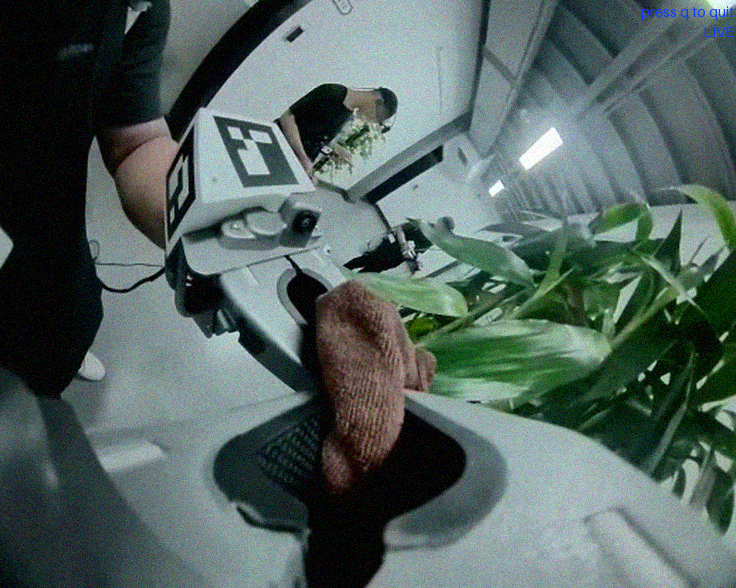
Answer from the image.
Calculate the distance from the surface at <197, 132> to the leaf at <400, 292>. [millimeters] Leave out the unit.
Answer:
236
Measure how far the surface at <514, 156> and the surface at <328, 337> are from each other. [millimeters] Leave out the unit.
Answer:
4519
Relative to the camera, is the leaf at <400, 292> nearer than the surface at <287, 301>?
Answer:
nope
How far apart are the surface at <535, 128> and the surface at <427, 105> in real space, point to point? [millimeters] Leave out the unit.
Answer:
1664
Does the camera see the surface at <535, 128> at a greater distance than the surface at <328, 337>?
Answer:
yep
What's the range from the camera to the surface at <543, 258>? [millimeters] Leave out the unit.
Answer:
263
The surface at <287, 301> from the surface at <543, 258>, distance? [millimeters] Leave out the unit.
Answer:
346
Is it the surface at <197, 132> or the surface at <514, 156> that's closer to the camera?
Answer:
surface at <197, 132>
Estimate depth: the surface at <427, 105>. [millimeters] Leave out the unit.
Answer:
2581
